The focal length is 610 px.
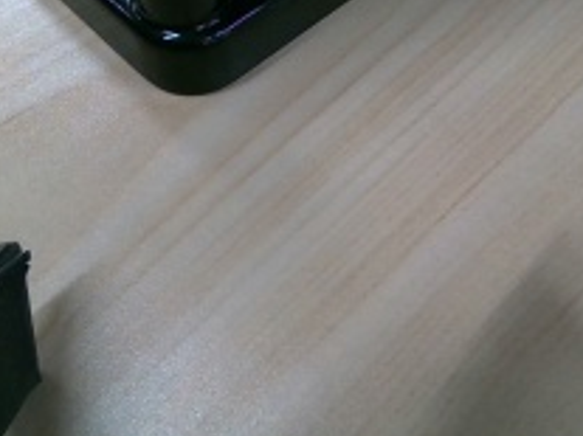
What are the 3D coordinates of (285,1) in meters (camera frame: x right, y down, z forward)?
(-0.001, -0.042, 0.119)

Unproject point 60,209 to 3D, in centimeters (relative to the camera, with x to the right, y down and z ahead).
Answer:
(-4.2, -0.2, 10.8)

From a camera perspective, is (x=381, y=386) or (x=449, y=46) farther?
(x=449, y=46)

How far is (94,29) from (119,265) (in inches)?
2.13

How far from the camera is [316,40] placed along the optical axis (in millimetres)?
128

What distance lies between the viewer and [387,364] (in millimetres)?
98

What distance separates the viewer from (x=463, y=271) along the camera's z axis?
0.11 metres

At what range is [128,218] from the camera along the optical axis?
0.355ft

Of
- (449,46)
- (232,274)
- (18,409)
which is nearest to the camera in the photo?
(18,409)

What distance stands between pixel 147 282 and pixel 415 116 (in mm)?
60

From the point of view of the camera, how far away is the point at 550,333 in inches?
4.01

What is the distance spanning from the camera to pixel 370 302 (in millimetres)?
103

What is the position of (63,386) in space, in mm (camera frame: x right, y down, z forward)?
(-36, 27, 94)

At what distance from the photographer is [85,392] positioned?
94mm

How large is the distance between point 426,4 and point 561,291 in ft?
0.22

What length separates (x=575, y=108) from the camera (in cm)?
12.3

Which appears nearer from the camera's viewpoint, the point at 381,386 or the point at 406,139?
the point at 381,386

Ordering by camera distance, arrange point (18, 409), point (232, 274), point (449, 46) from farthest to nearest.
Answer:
point (449, 46)
point (232, 274)
point (18, 409)

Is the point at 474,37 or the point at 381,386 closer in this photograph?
the point at 381,386

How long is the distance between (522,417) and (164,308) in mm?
59

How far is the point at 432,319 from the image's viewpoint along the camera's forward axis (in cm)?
10.2

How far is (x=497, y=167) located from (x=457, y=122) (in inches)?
0.47
